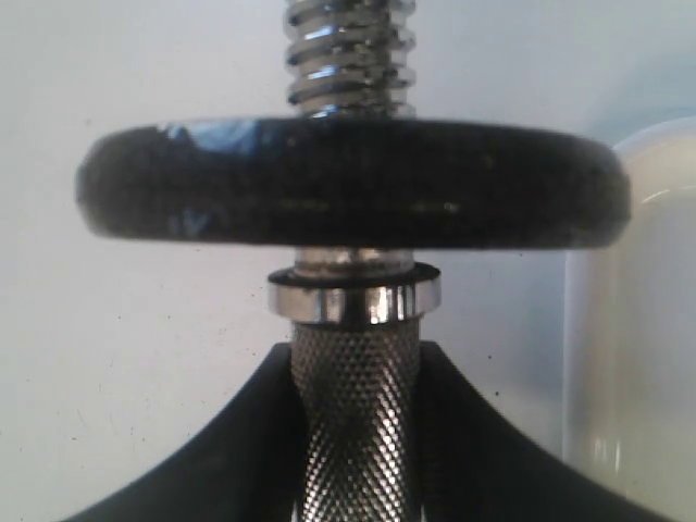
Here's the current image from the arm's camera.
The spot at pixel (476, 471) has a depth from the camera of 6.9 cm.
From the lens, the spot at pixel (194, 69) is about 22.8 cm away.
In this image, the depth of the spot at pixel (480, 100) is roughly 18.7 cm.
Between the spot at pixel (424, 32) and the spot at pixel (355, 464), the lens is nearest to the spot at pixel (355, 464).
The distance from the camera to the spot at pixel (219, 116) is 22.1 cm.
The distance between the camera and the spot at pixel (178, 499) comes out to 6.3 cm.
